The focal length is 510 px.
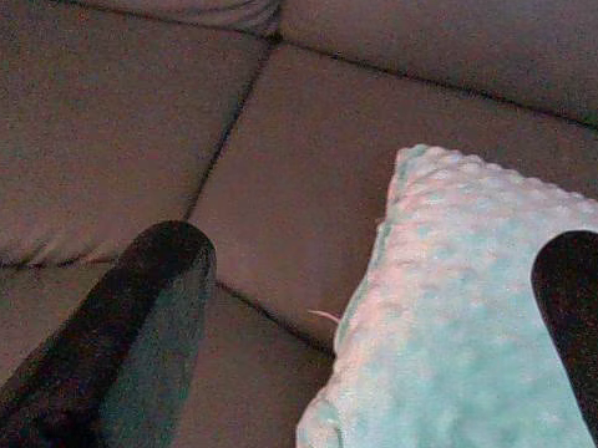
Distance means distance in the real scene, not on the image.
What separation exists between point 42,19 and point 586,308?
0.487 metres

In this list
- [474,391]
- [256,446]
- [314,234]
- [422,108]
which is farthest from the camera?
[422,108]

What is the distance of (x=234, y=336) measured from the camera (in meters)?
0.314

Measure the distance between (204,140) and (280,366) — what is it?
189mm

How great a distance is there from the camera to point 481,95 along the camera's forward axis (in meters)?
0.450

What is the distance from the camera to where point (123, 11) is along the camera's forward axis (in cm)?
46.8

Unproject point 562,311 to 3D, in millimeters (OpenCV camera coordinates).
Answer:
(48, 16, 89)

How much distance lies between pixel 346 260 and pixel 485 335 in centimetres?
12.9

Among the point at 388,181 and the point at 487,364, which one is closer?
the point at 487,364

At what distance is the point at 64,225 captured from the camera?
1.133 feet

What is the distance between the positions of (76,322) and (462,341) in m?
0.199

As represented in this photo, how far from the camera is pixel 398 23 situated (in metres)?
0.445

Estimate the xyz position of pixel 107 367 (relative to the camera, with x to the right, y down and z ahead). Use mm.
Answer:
(-23, 17, 63)

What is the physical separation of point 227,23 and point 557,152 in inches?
12.47

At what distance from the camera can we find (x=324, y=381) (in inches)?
11.76

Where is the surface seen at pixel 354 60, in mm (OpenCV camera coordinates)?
(53, -156, 478)

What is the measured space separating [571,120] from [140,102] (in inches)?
14.94

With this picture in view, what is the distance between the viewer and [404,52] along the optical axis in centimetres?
45.7

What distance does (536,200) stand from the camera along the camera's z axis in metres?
0.284

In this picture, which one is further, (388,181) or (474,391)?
(388,181)

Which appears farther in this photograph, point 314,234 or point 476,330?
point 314,234

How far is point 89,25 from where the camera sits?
44.8cm

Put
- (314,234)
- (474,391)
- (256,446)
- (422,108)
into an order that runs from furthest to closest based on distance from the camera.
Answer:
1. (422,108)
2. (314,234)
3. (256,446)
4. (474,391)
